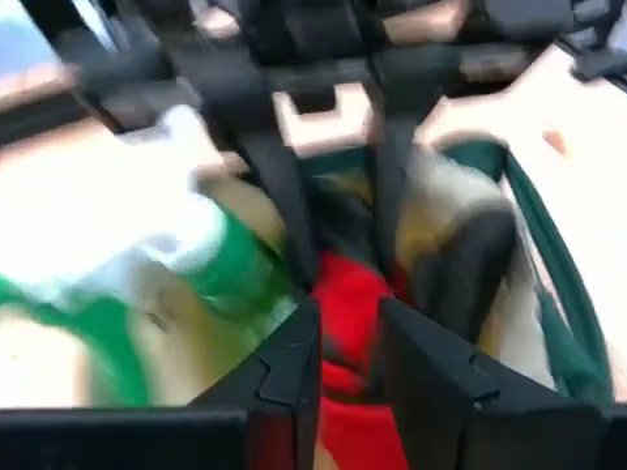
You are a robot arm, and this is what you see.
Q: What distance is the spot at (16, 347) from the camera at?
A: 0.305 m
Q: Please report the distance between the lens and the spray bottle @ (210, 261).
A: 0.141 m
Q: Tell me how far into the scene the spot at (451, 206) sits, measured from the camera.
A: 0.146 m
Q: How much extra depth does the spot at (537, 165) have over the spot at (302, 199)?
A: 0.186 m
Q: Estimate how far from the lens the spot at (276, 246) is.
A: 0.158 m
